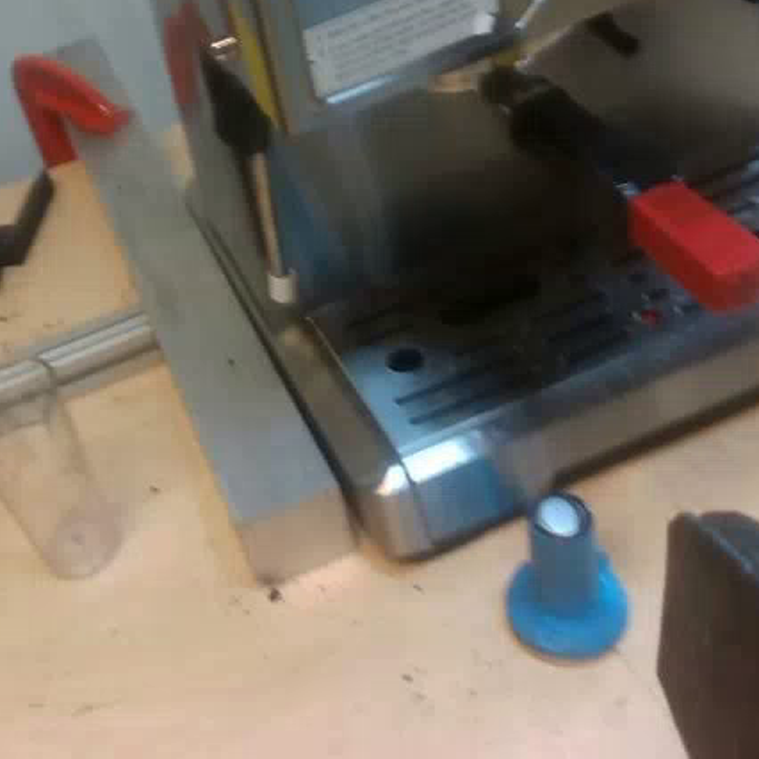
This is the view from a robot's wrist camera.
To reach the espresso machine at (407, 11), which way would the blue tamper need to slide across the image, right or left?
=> left
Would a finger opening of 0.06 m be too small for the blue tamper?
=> no
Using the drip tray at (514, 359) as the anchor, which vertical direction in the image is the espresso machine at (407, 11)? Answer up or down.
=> up
